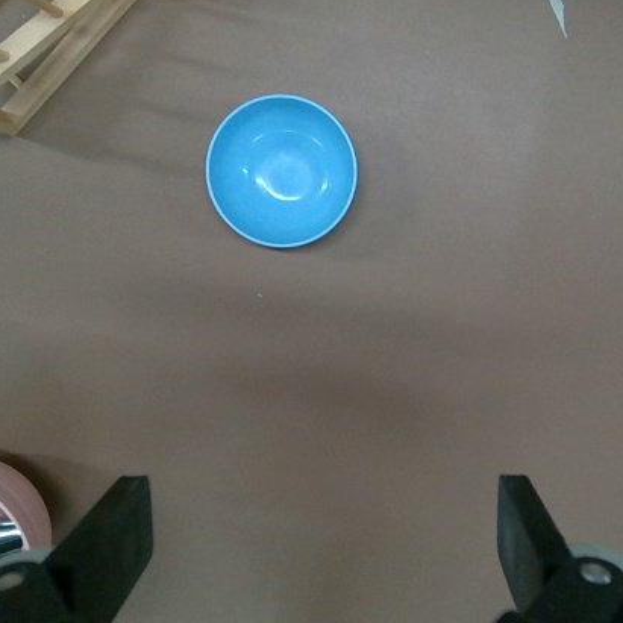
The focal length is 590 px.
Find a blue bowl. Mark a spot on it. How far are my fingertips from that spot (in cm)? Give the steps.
Where the fingertips would meet: at (327, 487), depth ≈ 16.4 cm
Blue bowl: at (284, 172), depth ≈ 55.9 cm
Ahead = object depth - fingertip depth = 55.9 - 16.4 = 39.5 cm
Right of the fingertips ≈ -6.6 cm
Down from the fingertips ≈ -15.2 cm
Distance = √(ahead² + right² + down²) = √(39.5² + (-6.6)² + (-15.2)²) = 42.8 cm
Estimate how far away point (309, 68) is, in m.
0.561
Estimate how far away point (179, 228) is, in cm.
58.0
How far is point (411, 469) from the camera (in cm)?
60.8
